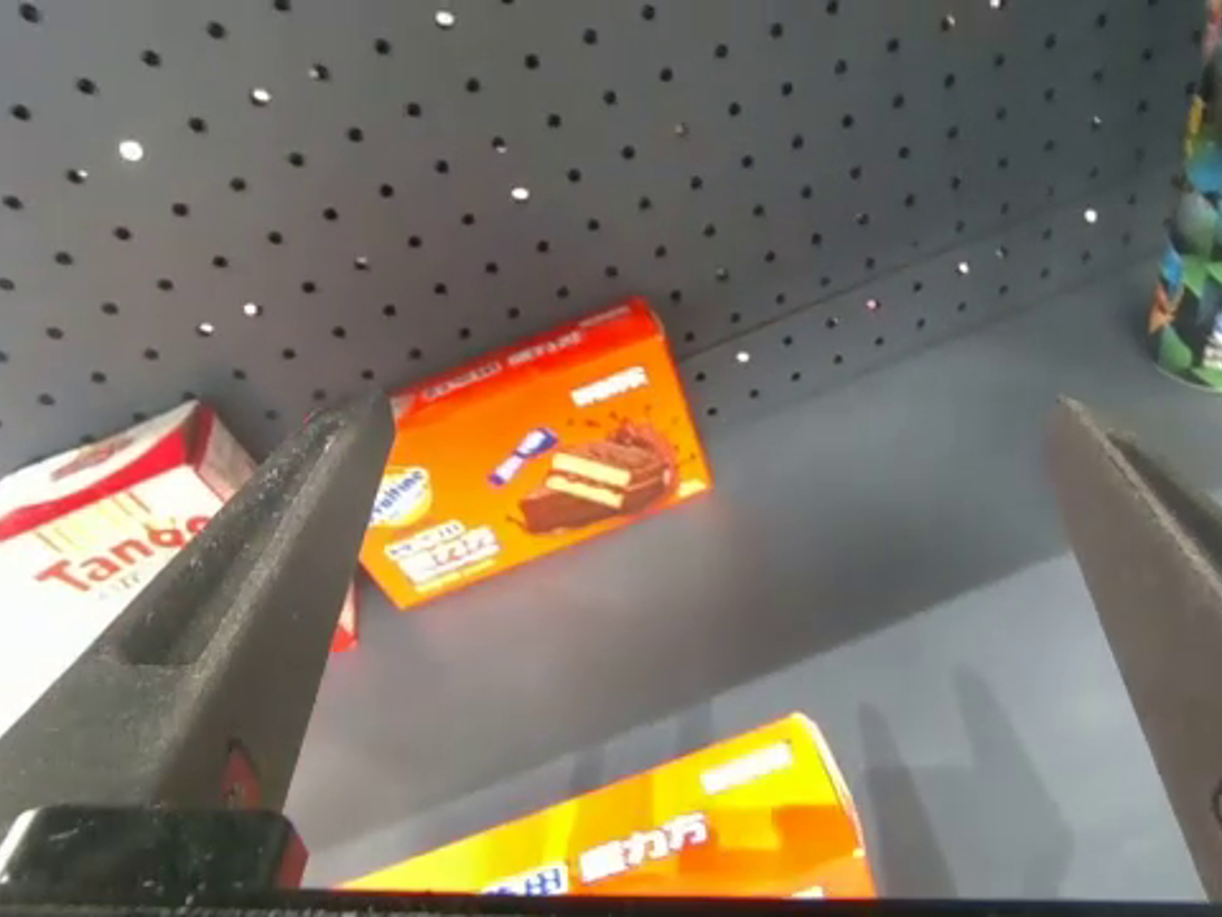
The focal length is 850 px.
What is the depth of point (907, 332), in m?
0.460
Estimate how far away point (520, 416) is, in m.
0.379
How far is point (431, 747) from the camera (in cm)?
36.9
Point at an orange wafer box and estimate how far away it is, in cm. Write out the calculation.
Location: (92, 518)
Edges: (27, 580), (201, 405)
Apparent size = √((201 - 27)² + (580 - 405)²) = 247 px
Physical size ≈ 10.0 cm
Distance = focal length · physical size / apparent size = 850 · 10.0 / 247 = 34.4 cm
